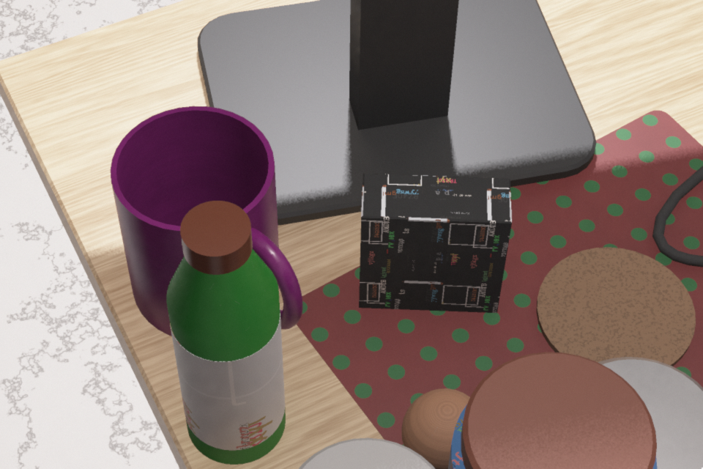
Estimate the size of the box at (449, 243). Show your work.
Actual size ≈ 7.5 cm
Edge pixels: (360, 240), (508, 246)
Apparent size = √((508 - 360)² + (246 - 240)²) = 148 px
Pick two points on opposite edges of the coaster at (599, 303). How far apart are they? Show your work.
Actual size ≈ 8.5 cm
Edge pixels: (537, 300), (693, 309)
Apparent size = √((693 - 537)² + (309 - 300)²) = 156 px
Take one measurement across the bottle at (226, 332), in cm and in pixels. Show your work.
Actual size ≈ 4.9 cm
Edge pixels: (172, 336), (281, 329)
Apparent size = √((281 - 172)² + (336 - 329)²) = 109 px
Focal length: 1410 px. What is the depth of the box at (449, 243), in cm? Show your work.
Distance from the camera = focal length × actual size / apparent size = 1410 × 7.5 / 148 = 71.5 cm
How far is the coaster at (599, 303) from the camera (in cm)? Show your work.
Distance from the camera = focal length × actual size / apparent size = 1410 × 8.5 / 156 = 76.8 cm
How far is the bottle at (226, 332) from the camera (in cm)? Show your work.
Distance from the camera = focal length × actual size / apparent size = 1410 × 4.9 / 109 = 63.4 cm
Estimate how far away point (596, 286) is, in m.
0.774
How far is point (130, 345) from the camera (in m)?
0.753
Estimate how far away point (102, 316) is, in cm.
153.4
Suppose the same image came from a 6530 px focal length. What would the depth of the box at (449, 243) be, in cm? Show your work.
Distance from the camera = focal length × actual size / apparent size = 6530 × 7.5 / 148 = 330.9 cm
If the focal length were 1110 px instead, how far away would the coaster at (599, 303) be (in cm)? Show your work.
Distance from the camera = focal length × actual size / apparent size = 1110 × 8.5 / 156 = 60.5 cm
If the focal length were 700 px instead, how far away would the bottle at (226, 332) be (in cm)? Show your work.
Distance from the camera = focal length × actual size / apparent size = 700 × 4.9 / 109 = 31.5 cm
